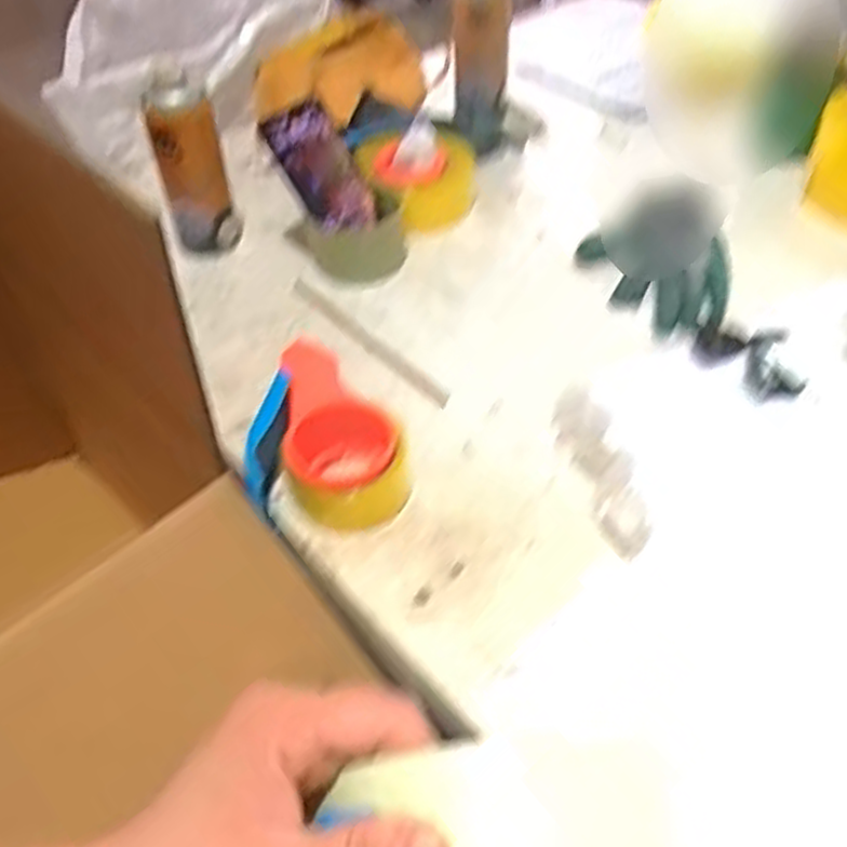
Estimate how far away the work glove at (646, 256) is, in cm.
84.1
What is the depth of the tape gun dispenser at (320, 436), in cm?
66.0
